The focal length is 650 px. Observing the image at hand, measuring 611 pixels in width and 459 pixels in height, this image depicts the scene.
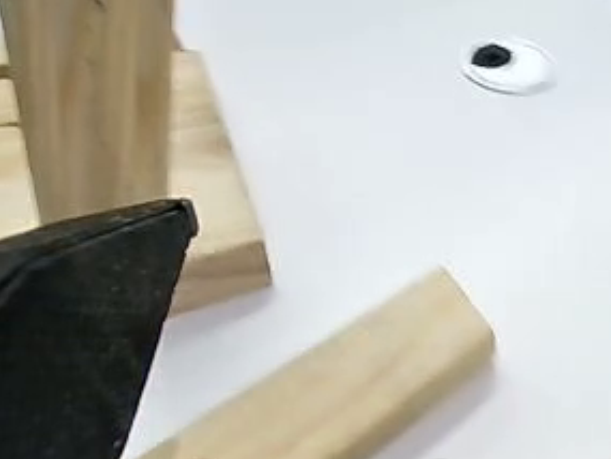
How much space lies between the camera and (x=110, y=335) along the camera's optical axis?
8.7cm

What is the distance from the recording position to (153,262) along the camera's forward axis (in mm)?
98

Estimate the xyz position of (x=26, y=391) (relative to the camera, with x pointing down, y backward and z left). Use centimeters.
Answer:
(1.6, -7.3, 2.6)

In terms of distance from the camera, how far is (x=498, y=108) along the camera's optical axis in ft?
1.155

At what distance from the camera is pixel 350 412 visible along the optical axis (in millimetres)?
209

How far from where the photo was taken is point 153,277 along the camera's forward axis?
98mm

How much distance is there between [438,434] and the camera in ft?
0.719

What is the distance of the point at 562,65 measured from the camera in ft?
1.239

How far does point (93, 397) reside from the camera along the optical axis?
0.084m

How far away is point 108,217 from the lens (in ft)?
0.311
